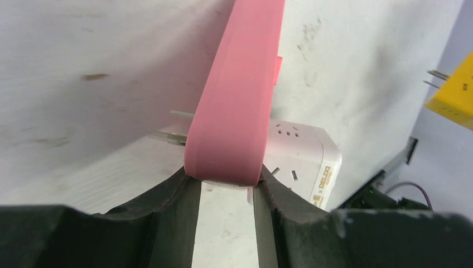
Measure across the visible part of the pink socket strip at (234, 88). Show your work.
Physical size ~ 2.9 cm
Edge pixels: (206, 83), (271, 95)
Size in pixels = sqrt((271 - 206)**2 + (95 - 83)**2) = 66 px
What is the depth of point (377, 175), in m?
0.604
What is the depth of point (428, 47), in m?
0.475
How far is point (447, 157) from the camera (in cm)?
67.5
